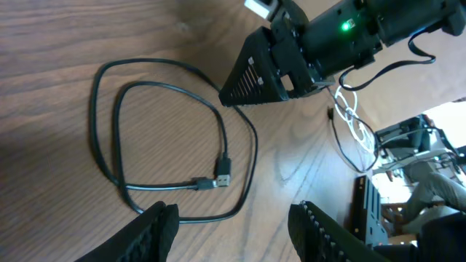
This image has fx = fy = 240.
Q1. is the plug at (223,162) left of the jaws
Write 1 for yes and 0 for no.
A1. 1

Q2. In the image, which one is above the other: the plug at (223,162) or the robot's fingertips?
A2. the plug at (223,162)

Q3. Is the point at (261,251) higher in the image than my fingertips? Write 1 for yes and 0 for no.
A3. 0

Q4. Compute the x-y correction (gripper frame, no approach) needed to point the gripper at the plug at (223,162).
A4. left by 1.2 cm, down by 7.9 cm

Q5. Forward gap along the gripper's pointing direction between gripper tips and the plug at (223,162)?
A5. around 15.7 cm

